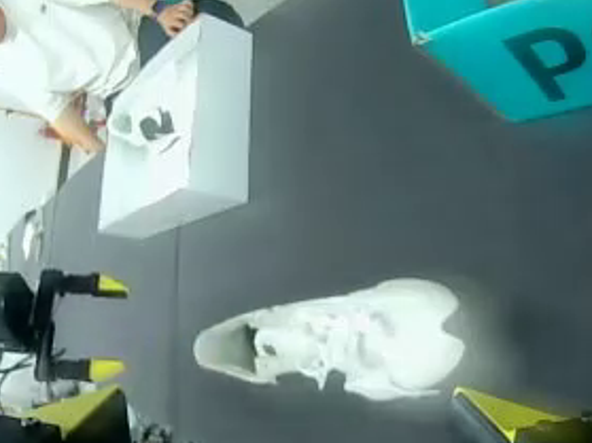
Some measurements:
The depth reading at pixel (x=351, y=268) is 478 mm.
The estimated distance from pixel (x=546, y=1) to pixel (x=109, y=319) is 1081 mm.
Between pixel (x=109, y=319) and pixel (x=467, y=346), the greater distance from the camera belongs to pixel (x=109, y=319).
